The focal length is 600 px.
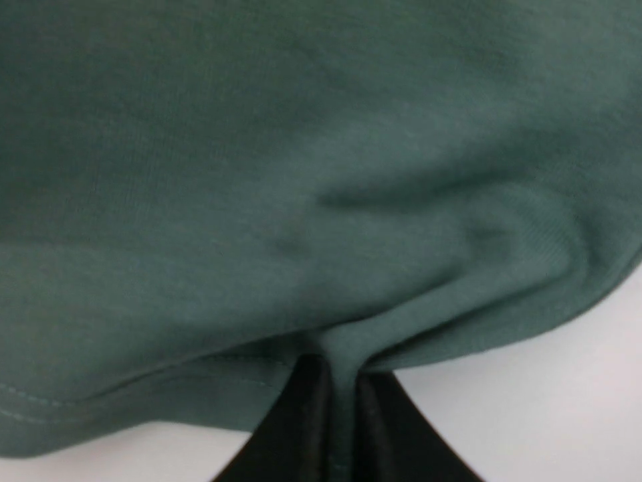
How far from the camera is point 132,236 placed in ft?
0.394

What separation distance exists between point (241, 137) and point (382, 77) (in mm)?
28

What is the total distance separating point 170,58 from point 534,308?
0.084 metres

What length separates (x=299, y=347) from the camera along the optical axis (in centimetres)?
12.5

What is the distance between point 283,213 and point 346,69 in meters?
0.029

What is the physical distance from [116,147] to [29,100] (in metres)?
0.017

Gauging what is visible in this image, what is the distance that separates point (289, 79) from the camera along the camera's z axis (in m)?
0.110

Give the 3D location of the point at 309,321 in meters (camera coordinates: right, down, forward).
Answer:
(-0.002, 0.016, 0.119)

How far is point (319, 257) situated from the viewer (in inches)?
4.55

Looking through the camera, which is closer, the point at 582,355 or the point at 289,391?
the point at 289,391

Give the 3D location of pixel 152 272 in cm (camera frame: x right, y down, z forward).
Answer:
(-3.4, 0.6, 12.2)

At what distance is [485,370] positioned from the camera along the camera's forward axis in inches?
5.50

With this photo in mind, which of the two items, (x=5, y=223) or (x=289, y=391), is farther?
(x=5, y=223)

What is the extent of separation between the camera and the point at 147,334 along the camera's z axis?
126mm

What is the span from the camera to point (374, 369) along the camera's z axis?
10.7 centimetres

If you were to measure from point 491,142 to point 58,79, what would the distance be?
0.079 m

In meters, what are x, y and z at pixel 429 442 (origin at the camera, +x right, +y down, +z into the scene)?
(0.015, 0.028, 0.083)

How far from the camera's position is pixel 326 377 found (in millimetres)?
104

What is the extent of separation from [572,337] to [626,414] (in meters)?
0.026

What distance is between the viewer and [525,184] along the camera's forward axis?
11.3 cm

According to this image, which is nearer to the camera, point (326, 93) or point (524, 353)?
point (326, 93)
